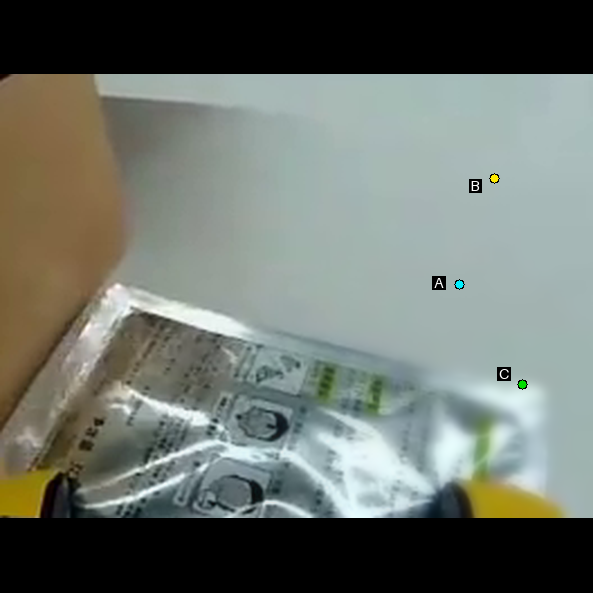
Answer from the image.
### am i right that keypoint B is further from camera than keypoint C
Yep.

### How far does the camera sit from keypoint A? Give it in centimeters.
18.5 cm.

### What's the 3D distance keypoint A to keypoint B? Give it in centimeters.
9.7 cm.

